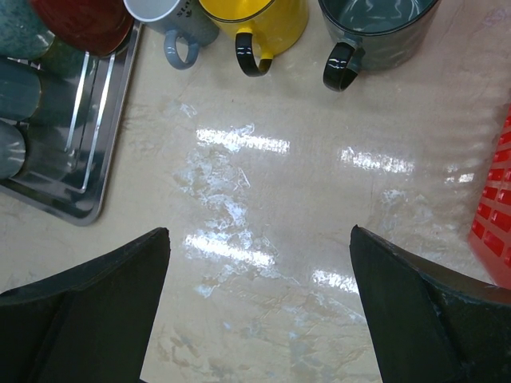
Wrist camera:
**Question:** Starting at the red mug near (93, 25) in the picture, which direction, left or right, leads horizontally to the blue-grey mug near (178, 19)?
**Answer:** right

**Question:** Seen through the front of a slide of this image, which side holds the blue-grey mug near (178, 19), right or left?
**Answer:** left

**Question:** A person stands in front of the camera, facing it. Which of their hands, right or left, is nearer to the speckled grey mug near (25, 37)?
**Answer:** right

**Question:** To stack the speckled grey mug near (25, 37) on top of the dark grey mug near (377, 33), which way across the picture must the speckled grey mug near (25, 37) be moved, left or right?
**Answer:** right

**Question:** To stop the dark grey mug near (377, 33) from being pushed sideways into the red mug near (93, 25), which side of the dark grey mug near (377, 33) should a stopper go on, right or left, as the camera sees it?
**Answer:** left

